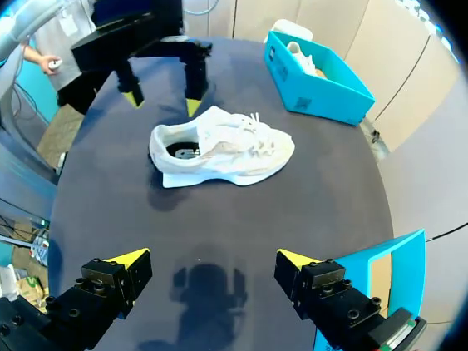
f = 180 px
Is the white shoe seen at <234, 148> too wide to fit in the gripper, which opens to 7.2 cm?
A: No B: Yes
B
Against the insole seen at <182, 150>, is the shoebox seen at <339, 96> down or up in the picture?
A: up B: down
A
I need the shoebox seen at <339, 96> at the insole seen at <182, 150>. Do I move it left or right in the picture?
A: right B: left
B
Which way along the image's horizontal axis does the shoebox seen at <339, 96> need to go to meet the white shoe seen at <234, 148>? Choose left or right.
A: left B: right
A
